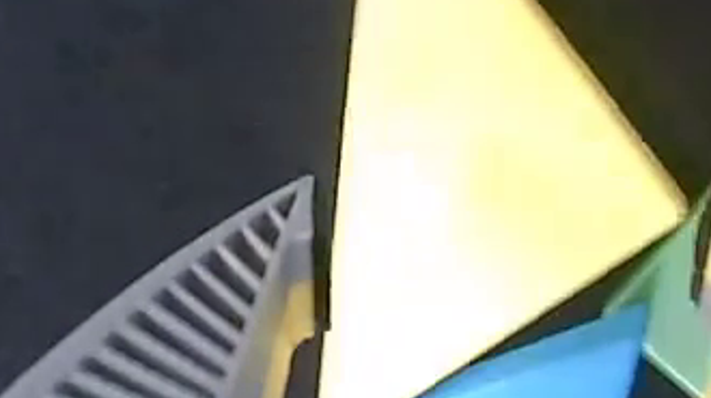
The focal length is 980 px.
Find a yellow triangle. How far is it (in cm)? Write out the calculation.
Location: (498, 186)
Edges: (342, 136), (660, 166)
Size in pixels = √((660 - 342)² + (166 - 136)²) = 319 px
Real size ≈ 4.3 cm
Distance from the camera = focal length × real size / size in pixels = 980 × 4.3 / 319 = 13.2 cm
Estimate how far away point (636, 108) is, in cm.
13.6
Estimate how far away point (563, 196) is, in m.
0.131
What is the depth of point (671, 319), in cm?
13.5
